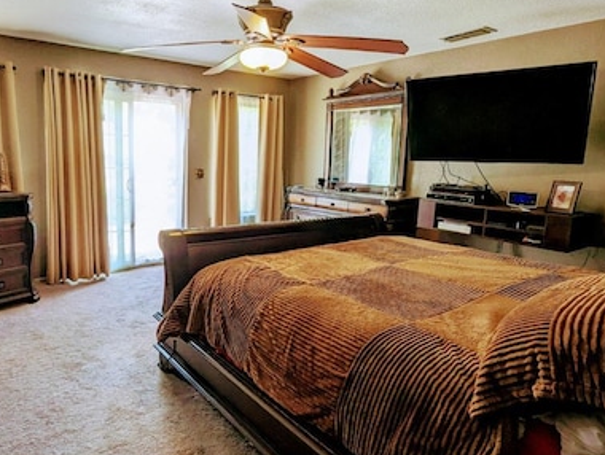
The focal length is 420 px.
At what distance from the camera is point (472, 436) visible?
1199 mm

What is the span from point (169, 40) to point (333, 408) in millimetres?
3613

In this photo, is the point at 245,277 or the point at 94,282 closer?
the point at 245,277

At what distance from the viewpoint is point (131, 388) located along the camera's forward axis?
2.33 m

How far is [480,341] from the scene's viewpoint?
150cm

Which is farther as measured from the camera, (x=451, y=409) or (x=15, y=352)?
(x=15, y=352)

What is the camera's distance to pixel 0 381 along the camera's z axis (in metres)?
2.26

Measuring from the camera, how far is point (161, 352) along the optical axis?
8.29ft

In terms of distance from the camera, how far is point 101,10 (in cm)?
293

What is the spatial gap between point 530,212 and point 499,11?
1540mm

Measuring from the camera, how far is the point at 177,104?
4.72 meters

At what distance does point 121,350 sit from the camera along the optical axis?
2.76 meters

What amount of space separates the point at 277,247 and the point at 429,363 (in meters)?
1.65

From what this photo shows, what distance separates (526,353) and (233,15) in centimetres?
302

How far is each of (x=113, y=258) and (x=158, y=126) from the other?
1580 mm

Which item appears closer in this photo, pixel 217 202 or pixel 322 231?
pixel 322 231

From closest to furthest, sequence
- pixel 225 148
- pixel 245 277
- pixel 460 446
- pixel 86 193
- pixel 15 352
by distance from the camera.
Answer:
pixel 460 446 < pixel 245 277 < pixel 15 352 < pixel 86 193 < pixel 225 148

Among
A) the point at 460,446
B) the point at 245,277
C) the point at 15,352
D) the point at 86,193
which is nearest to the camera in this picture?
the point at 460,446

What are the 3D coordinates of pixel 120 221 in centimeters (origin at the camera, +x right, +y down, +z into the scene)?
(-206, -7, 449)

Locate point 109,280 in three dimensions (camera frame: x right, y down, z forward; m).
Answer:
(-2.04, 0.55, 4.19)

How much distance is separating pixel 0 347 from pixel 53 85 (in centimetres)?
246

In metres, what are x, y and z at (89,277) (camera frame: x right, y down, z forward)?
(-2.23, 0.52, 4.15)

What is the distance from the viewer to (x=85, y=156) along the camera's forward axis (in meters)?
3.97
